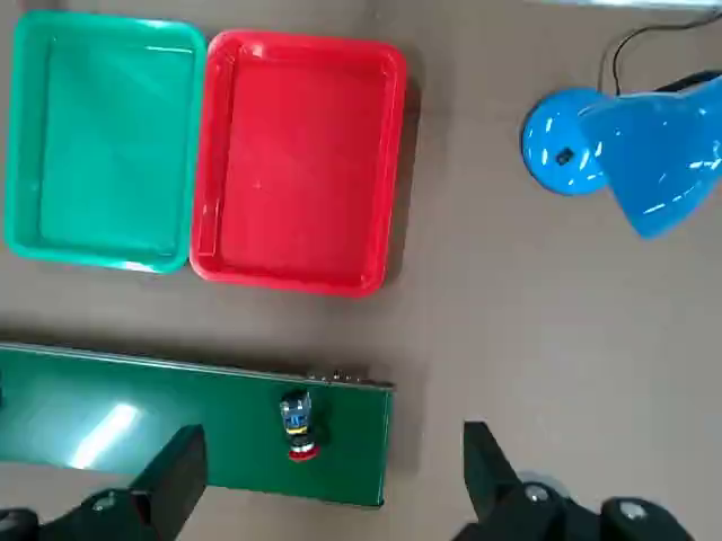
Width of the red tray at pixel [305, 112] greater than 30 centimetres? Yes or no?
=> no
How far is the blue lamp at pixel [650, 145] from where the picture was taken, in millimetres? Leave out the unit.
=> 287
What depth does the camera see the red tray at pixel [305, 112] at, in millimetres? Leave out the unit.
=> 596
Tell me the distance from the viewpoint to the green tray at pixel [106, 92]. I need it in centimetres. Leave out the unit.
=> 60.7
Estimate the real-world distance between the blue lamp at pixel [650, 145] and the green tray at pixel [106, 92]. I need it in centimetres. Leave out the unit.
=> 65.8
